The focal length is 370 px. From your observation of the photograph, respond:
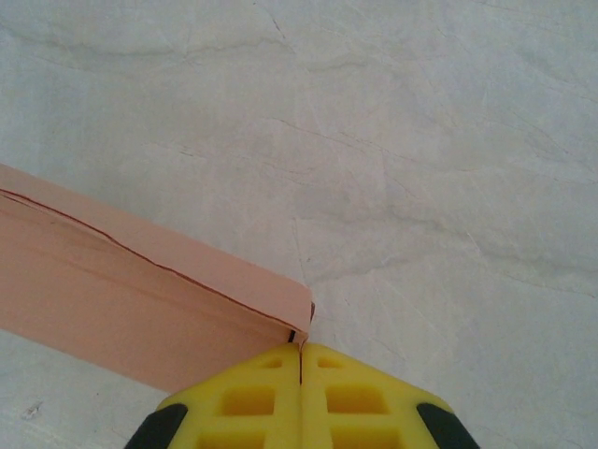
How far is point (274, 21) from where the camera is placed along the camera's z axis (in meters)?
0.261

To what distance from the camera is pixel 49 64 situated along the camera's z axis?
242 millimetres

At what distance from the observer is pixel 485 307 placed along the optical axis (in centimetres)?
22.5

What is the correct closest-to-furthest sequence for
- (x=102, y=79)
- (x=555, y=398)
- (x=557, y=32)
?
(x=555, y=398) → (x=102, y=79) → (x=557, y=32)

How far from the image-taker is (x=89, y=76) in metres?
0.242

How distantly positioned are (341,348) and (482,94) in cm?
20.2

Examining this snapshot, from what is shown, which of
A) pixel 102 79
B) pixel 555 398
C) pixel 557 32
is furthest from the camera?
pixel 557 32

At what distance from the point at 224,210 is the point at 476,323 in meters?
0.169

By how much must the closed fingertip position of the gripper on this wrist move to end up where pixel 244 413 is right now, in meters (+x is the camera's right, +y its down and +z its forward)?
(-0.012, 0.003, -0.020)

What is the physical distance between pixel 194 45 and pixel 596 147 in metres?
0.291

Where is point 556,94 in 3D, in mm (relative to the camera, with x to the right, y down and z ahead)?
(190, -95, 264)

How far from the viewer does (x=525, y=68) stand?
10.53 inches

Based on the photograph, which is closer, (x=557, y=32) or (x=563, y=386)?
(x=563, y=386)

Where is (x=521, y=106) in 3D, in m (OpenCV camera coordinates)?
(0.162, -0.085, 0.260)

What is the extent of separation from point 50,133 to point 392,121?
22.3 centimetres

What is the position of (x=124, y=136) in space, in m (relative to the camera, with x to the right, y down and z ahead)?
(-0.109, -0.058, 0.234)

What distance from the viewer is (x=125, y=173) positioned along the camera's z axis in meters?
0.229

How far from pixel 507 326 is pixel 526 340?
0.014 meters

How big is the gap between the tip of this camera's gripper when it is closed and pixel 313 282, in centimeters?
12.9

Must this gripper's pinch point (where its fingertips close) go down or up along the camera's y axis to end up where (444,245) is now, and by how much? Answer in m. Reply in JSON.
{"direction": "up", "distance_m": 0.023}

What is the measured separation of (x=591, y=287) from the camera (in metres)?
0.233

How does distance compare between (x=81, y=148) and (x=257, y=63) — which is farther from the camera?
(x=257, y=63)

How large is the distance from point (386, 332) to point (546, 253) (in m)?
0.119

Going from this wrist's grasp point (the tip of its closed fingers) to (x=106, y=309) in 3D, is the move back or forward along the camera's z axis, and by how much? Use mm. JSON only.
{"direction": "forward", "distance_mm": 74}

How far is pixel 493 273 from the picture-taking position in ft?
0.756

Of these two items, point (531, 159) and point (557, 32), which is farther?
point (557, 32)

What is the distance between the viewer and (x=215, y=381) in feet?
0.237
